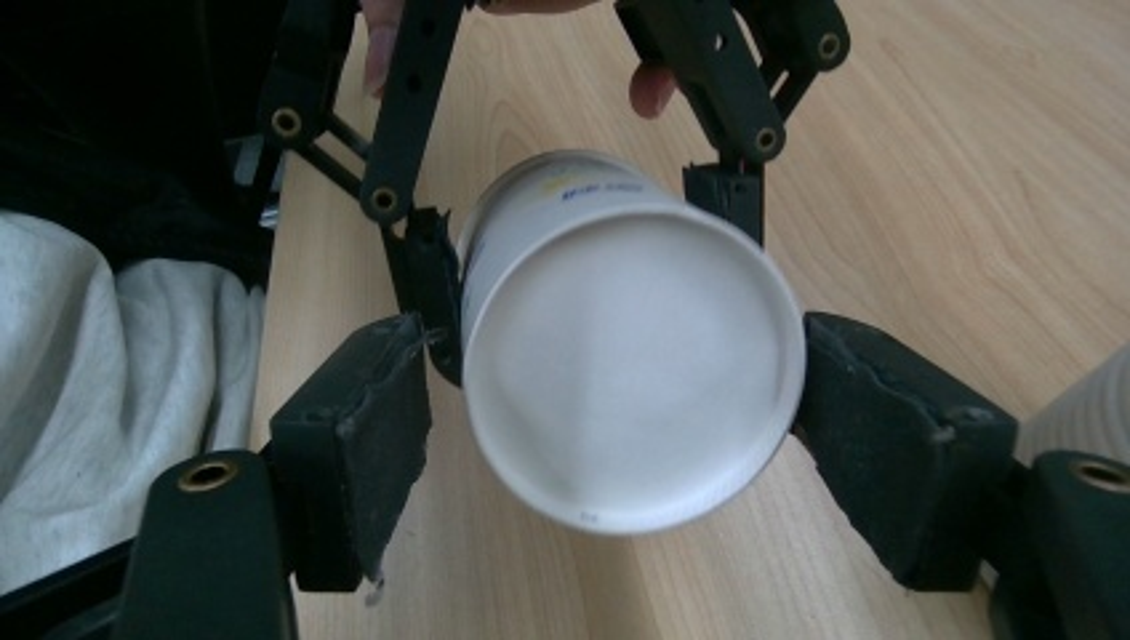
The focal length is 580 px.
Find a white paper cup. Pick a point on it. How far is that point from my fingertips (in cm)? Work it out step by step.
Where the fingertips would meet: at (609, 364), depth ≈ 11.2 cm
White paper cup: at (632, 334), depth ≈ 8.6 cm
Ahead = object depth - fingertip depth = 8.6 - 11.2 = -2.6 cm
Right of the fingertips ≈ 0.1 cm
Down from the fingertips ≈ -0.6 cm
Straight-line distance = sqrt(ahead^2 + right^2 + down^2) = sqrt((-2.6)^2 + 0.1^2 + (-0.6)^2) = 2.7 cm
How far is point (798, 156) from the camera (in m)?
0.28
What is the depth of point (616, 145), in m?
0.30
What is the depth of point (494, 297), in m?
0.08
